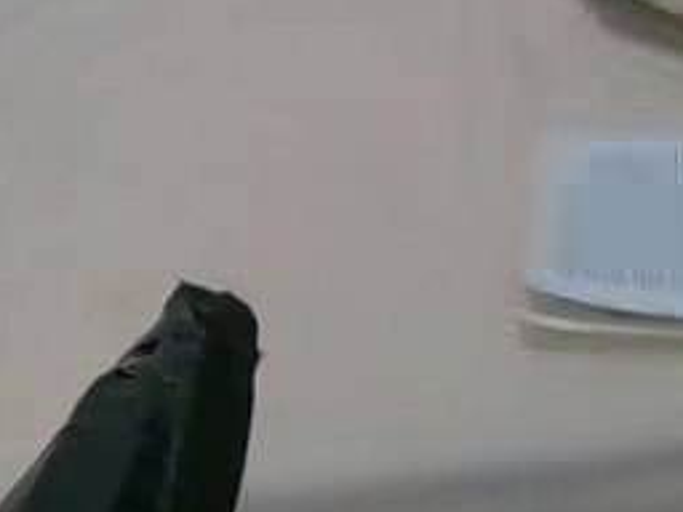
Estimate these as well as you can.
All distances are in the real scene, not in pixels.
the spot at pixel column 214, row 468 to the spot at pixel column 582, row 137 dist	55.8 cm
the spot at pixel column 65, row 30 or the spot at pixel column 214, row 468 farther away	the spot at pixel column 65, row 30
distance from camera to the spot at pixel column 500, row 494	50.6 cm
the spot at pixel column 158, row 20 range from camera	79.7 cm
